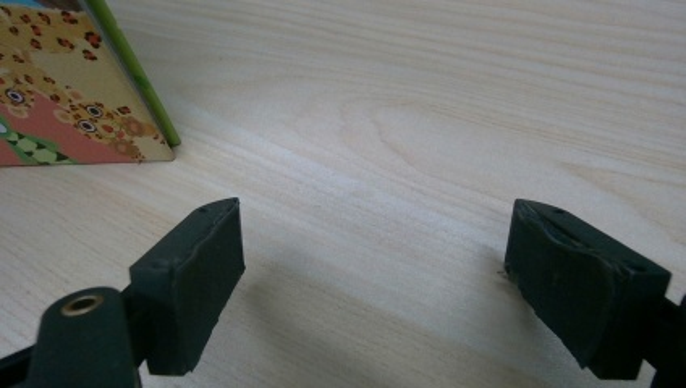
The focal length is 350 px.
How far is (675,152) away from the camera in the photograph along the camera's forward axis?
124 mm

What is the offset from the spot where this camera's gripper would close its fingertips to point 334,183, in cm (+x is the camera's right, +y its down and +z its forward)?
(-1.2, -1.2, 1.7)

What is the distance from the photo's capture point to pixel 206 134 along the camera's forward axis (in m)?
0.145

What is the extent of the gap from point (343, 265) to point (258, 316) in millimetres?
30

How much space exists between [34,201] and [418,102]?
157mm

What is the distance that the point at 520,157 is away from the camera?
0.128 metres

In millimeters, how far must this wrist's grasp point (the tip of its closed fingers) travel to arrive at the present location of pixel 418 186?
25

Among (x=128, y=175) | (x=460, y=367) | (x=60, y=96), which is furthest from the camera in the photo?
(x=128, y=175)

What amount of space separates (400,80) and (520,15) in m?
0.070

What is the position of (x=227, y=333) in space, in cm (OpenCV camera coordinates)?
(-3.4, 4.2, 10.5)

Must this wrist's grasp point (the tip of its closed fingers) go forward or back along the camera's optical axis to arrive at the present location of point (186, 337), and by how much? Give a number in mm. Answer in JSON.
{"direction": "back", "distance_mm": 48}

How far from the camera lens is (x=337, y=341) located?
102 millimetres

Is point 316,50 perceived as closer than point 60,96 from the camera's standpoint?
No

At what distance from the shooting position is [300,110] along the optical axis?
147mm

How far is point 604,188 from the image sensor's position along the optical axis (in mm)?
120

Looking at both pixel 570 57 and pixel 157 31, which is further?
pixel 157 31

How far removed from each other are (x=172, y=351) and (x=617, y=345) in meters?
0.079

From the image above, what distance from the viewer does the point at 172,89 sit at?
161mm

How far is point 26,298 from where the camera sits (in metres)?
0.116

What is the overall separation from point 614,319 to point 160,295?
0.079 metres

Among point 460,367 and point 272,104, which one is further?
point 272,104

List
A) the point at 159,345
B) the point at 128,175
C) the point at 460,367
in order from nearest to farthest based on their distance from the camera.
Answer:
the point at 159,345 → the point at 460,367 → the point at 128,175

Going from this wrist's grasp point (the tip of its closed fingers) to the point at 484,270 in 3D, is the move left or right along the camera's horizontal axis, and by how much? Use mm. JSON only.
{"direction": "right", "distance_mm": 35}

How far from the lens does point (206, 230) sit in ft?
0.243

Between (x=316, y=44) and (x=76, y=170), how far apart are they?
0.117 meters

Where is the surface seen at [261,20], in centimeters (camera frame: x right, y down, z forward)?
(-4.2, -9.1, 18.2)

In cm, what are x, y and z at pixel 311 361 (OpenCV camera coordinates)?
(-0.9, 4.7, 10.0)
